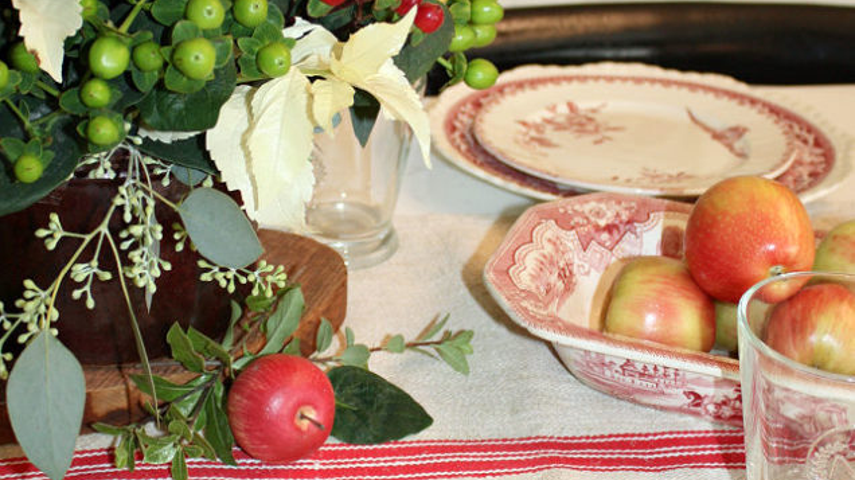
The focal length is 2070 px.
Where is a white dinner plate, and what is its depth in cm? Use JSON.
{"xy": [632, 135], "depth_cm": 146.2}
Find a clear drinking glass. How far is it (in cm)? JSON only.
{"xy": [359, 188], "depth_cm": 127.4}
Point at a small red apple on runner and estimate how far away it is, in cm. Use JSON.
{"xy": [280, 408], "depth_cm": 102.1}
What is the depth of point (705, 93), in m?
1.514
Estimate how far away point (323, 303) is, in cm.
114.4
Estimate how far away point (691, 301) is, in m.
1.118
